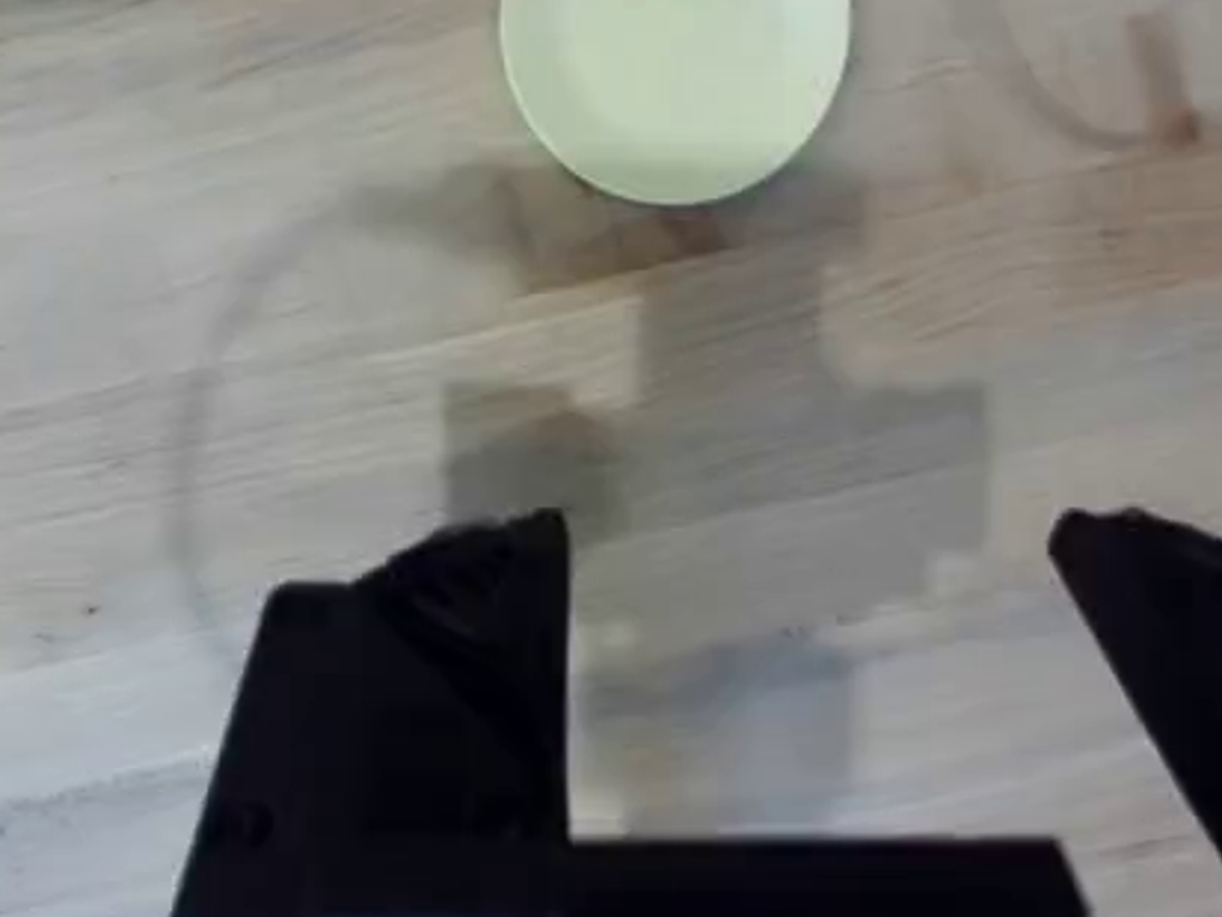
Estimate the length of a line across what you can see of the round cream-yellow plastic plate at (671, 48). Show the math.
Physical size ≈ 11.4 cm
Edges: (502, 60), (846, 60)
Size in the image = 846 - 502 = 344 px
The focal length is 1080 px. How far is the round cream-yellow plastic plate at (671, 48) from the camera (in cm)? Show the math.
Distance = focal length × physical size / size in the image = 1080 × 11.4 / 344 = 35.8 cm
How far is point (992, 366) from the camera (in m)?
0.379
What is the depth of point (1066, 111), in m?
0.367
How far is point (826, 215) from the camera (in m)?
0.371
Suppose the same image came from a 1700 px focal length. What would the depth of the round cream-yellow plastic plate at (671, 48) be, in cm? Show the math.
Distance = focal length × physical size / size in the image = 1700 × 11.4 / 344 = 56.3 cm
